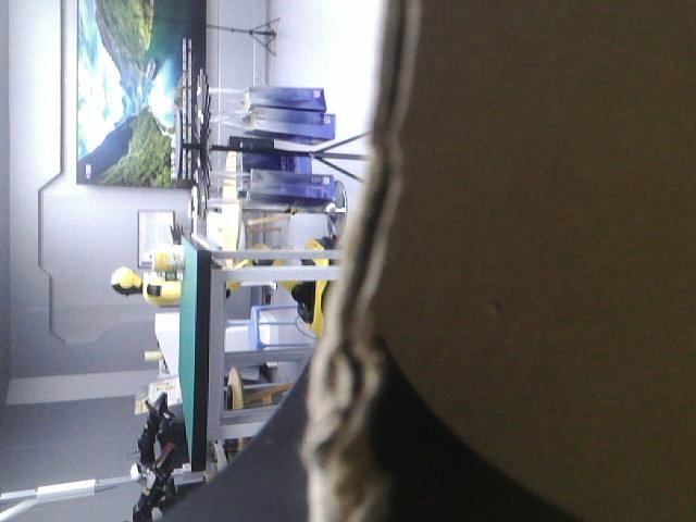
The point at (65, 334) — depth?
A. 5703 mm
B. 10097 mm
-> A
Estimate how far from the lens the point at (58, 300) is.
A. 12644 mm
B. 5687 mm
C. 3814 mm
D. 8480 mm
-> B
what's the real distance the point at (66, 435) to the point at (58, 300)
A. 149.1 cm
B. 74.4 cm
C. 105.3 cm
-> A
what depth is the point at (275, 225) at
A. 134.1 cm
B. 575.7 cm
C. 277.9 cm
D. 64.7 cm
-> B
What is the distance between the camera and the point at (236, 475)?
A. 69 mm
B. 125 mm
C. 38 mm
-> A
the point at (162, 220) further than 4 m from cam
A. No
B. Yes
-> B
